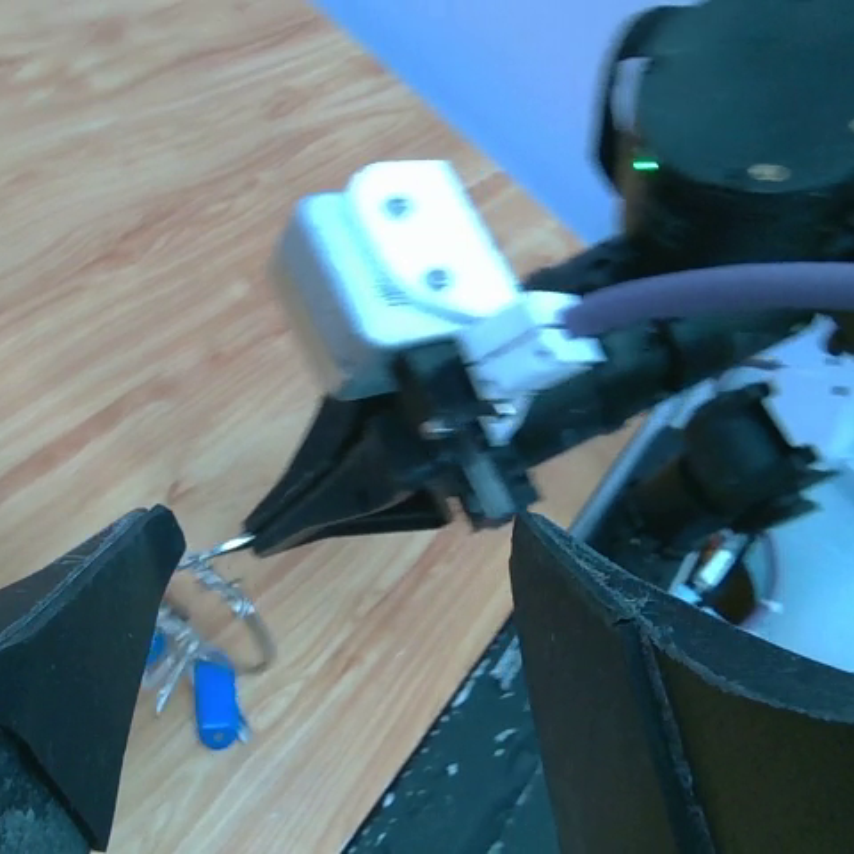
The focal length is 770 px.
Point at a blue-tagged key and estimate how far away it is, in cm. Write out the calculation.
Location: (214, 680)
Opposite edges: (207, 659), (226, 748)
Apparent span = sqrt((226 - 207)**2 + (748 - 659)**2) = 91 px
True span ~ 4.6 cm
Depth = focal length * true span / apparent span = 770 * 4.6 / 91 = 38.9 cm
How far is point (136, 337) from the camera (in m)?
0.51
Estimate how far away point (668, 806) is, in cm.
7.9
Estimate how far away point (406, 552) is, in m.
0.50
